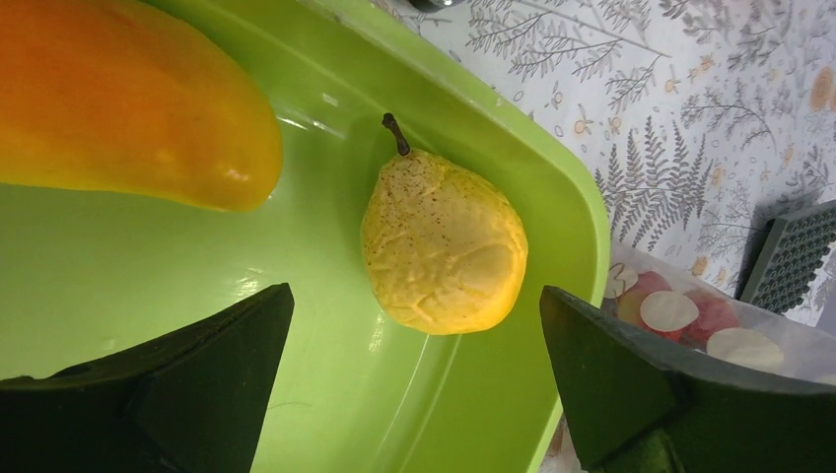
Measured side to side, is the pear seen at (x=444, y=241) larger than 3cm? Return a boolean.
true
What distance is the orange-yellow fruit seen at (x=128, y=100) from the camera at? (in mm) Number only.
115
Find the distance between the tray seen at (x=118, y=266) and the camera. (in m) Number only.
0.164
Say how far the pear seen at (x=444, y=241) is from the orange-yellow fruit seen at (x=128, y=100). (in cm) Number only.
10.5
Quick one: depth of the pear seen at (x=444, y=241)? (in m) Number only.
0.156
